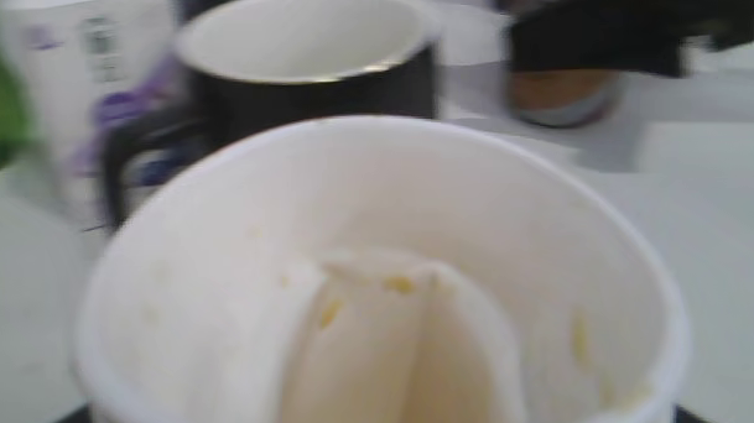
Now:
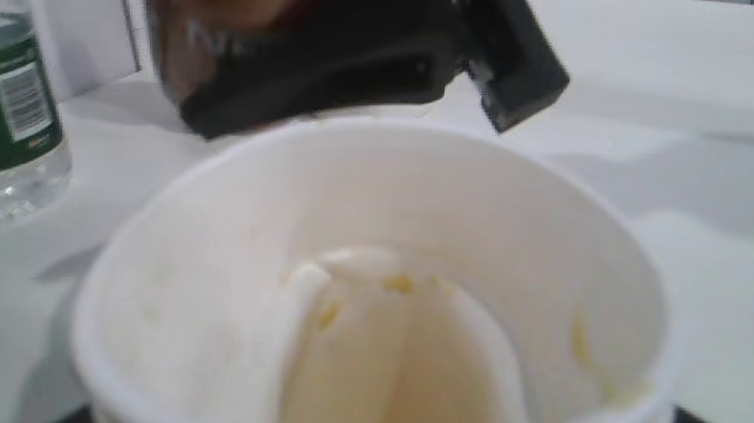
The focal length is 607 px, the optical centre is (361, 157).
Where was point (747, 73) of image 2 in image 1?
out of view
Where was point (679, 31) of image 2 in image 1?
out of view
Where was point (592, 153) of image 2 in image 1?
out of view
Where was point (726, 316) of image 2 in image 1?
out of view
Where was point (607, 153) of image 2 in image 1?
out of view
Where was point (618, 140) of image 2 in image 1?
out of view
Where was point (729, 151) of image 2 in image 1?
out of view
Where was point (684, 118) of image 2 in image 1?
out of view
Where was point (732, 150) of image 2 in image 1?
out of view
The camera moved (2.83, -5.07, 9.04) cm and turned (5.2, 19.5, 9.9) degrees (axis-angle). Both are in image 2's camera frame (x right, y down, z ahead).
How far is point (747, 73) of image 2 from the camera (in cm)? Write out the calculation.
In image 1: out of view, so can't triangulate
Estimated depth ≈ 42.4 cm
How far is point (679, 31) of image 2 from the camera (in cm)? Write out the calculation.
In image 1: out of view, so can't triangulate
Estimated depth ≈ 50.1 cm
